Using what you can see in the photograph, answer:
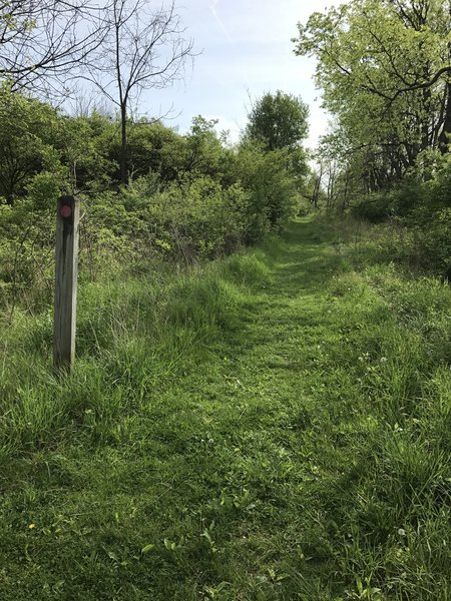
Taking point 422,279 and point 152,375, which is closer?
point 152,375

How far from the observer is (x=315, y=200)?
2532 inches

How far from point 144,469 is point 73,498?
19.3 inches

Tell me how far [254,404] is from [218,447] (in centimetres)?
69

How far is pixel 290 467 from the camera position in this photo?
8.76 feet

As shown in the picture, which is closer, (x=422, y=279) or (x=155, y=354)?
(x=155, y=354)

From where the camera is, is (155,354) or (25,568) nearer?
(25,568)

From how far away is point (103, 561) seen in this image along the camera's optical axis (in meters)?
2.02

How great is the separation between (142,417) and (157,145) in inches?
720

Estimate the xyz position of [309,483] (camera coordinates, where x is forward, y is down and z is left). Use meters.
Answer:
(2.54, 1.23, -0.56)

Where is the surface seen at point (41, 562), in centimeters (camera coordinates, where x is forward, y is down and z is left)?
(202, 140, 98)

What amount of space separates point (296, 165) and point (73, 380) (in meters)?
36.6

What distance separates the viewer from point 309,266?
10.8 meters

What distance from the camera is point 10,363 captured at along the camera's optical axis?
358 cm

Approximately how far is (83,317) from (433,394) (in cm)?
394

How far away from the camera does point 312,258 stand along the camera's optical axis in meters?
12.3

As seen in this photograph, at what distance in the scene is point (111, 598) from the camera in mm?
1848

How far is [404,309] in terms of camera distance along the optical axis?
5.71m

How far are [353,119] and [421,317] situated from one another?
1609 cm

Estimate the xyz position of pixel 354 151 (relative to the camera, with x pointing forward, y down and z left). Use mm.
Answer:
(19578, -7724, -6683)

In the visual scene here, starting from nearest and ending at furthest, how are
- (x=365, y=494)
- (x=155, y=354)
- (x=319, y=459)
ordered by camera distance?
(x=365, y=494) < (x=319, y=459) < (x=155, y=354)

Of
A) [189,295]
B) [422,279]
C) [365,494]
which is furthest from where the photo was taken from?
[422,279]

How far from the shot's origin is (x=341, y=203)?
33.8 m
